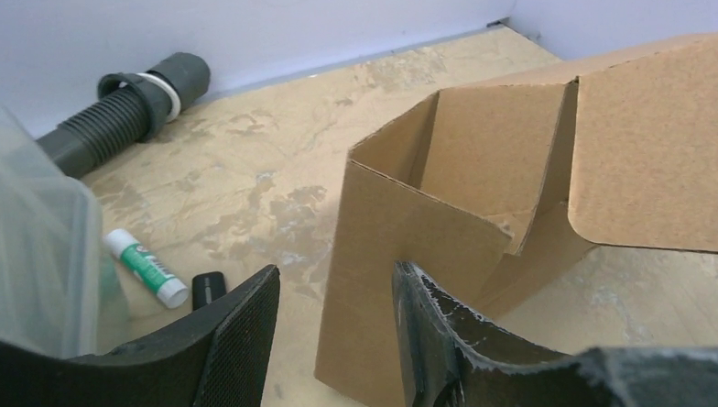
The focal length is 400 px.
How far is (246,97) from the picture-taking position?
19.02 inches

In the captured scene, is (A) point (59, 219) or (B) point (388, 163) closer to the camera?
(B) point (388, 163)

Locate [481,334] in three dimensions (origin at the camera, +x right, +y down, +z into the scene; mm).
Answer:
(25, 27, 82)

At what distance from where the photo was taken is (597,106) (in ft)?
0.425

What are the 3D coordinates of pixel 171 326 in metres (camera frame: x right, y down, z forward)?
(-0.042, 0.027, 0.088)

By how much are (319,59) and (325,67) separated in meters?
0.016

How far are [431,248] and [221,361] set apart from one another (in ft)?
0.272

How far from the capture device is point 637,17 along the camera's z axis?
23.41 inches

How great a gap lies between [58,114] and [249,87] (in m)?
0.208

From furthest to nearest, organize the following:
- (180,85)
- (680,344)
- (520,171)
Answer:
(180,85)
(680,344)
(520,171)

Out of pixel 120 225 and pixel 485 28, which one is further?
pixel 485 28

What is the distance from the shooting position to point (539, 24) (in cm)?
72.6

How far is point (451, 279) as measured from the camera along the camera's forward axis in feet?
0.475

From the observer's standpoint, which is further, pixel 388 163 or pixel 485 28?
pixel 485 28

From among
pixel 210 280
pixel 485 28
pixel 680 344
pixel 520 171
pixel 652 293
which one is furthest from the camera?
pixel 485 28

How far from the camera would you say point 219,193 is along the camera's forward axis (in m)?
0.381

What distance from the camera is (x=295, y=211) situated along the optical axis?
37.7 cm

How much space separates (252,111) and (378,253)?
362 millimetres

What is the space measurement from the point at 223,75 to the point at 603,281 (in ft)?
1.581

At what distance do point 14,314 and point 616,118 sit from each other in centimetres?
21.9

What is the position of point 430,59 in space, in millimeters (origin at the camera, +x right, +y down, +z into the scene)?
(110, -221, 602)

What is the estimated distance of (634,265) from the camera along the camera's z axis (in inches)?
15.20

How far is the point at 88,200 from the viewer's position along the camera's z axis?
0.218 meters
